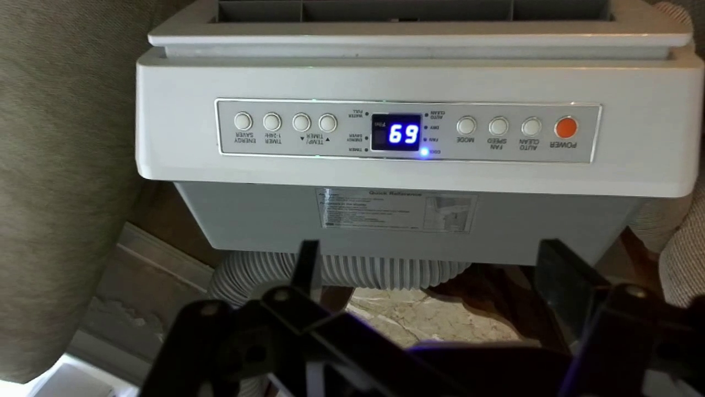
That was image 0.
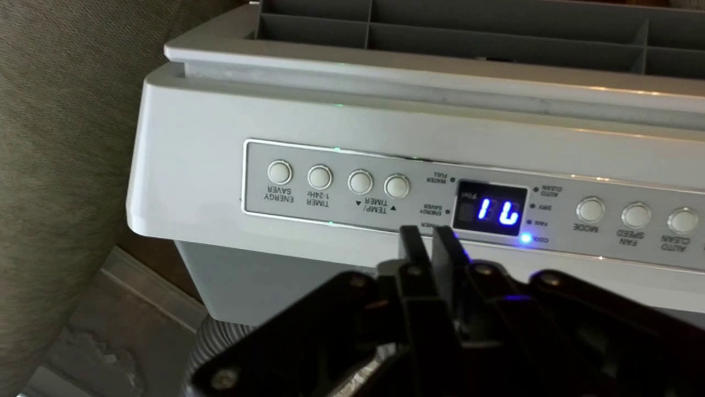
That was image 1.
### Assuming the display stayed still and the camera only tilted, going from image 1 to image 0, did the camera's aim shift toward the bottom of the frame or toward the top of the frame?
Toward the bottom of the frame.

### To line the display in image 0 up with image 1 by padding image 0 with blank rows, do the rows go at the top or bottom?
Top.

